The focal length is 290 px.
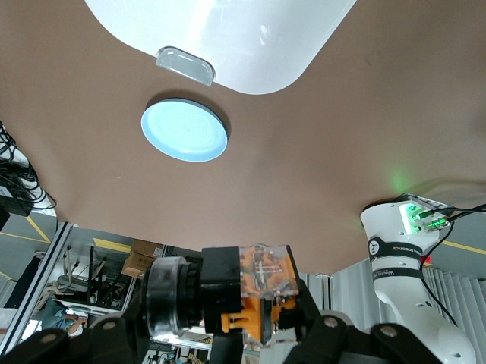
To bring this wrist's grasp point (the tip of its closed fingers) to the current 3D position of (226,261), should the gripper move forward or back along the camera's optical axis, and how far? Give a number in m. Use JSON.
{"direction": "back", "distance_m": 0.030}

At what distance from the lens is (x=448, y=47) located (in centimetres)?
42.8

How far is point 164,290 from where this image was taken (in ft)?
0.40

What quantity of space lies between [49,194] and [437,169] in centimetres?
118.0

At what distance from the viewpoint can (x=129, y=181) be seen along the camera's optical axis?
2.860ft

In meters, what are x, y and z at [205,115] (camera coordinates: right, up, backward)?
(-0.079, 0.135, -0.594)

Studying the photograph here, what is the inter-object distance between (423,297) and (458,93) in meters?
0.43

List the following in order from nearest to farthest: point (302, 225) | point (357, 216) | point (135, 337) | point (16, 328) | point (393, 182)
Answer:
point (135, 337) < point (393, 182) < point (357, 216) < point (302, 225) < point (16, 328)

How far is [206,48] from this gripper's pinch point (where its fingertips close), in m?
0.25

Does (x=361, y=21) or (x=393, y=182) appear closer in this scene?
(x=361, y=21)

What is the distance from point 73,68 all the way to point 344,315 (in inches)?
24.38

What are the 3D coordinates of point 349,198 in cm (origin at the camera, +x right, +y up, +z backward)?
(28.8, -4.1, -80.4)

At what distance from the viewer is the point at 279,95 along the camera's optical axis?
1.768 feet

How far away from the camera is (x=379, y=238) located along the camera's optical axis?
751mm

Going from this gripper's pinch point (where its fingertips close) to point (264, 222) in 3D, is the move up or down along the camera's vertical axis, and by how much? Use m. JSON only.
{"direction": "down", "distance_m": 0.073}

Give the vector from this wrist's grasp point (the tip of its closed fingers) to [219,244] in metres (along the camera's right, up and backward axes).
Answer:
(-0.092, -0.195, -1.056)

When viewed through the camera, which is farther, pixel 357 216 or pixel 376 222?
pixel 357 216

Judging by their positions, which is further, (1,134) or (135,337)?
(1,134)

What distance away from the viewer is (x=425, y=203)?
761mm

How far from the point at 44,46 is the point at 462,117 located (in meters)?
0.76

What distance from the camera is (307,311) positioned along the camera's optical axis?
120 millimetres

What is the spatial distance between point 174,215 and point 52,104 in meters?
0.52

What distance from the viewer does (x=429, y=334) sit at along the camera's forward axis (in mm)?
561

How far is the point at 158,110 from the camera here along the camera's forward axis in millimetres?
601

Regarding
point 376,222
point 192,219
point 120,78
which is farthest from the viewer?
point 192,219

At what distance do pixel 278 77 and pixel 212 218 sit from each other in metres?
0.75

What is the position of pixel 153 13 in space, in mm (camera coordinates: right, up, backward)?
(-89, 166, -284)
